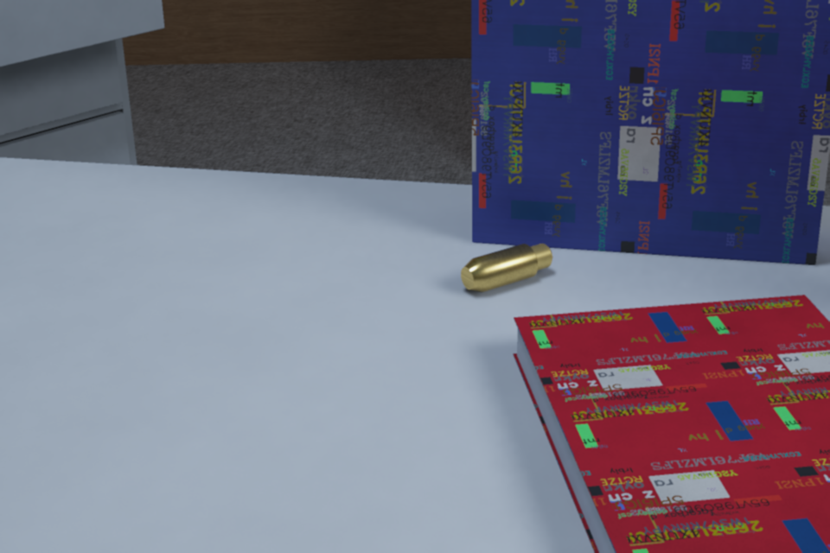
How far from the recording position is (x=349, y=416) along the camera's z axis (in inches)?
23.27

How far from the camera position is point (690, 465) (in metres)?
0.513

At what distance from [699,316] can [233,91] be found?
2.752m

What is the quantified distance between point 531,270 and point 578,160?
0.232 feet

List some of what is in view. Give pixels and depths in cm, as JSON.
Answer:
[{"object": "plug", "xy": [505, 266], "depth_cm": 69.9}]

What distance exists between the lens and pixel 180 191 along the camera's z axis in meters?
0.850

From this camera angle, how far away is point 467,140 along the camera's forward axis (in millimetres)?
2898

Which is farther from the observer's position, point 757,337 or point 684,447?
point 757,337

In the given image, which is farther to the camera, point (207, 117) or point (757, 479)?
point (207, 117)

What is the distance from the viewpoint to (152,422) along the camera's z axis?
0.590 meters

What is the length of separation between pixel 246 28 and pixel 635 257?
9.363 ft

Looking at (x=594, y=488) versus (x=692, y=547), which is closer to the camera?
(x=692, y=547)

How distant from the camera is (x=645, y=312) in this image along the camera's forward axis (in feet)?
2.076

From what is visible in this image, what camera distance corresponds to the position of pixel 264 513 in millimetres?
525

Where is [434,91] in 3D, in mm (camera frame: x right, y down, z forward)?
(48, -460, 3236)

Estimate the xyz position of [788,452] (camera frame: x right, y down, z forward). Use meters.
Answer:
(0.149, 0.070, 0.519)

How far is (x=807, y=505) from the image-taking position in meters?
0.487

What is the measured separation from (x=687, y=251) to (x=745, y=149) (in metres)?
0.068
